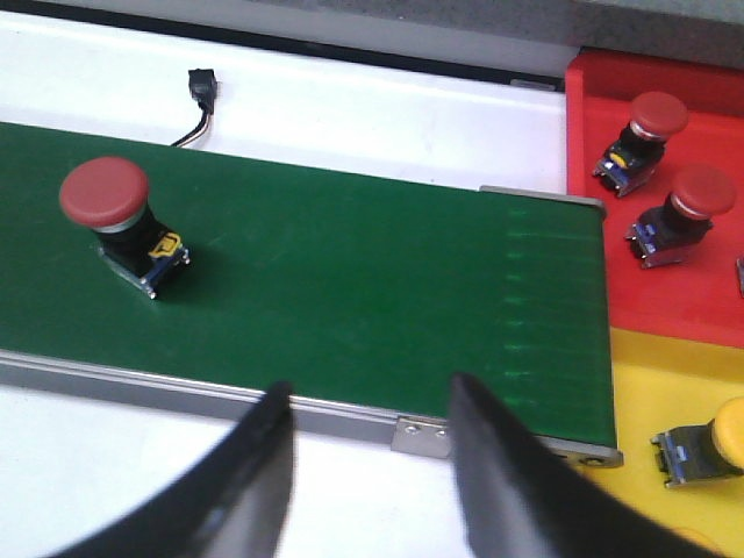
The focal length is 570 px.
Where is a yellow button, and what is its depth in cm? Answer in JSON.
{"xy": [729, 417], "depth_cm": 28.5}
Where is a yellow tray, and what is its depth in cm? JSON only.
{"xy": [672, 383], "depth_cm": 37.0}
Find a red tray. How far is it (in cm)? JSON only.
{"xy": [691, 299], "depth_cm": 39.9}
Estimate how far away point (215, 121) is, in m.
0.471
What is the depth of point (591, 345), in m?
0.311
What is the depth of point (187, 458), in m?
0.343
